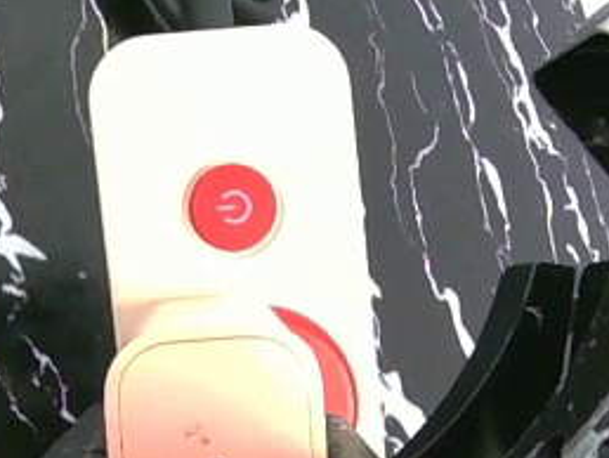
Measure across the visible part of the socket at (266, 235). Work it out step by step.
Physical size: about 4.5 cm
Opposite edges: (107, 254), (365, 224)
Size in the image = sqrt((365 - 107)^2 + (254 - 224)^2) = 260 px
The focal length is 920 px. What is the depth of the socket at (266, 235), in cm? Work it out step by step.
Depth = focal length * physical size / size in the image = 920 * 4.5 / 260 = 15.9 cm
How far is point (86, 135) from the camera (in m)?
0.245
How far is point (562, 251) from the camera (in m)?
0.419
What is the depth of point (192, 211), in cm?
15.6
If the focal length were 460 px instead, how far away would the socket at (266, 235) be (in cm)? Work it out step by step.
Depth = focal length * physical size / size in the image = 460 * 4.5 / 260 = 8.0 cm
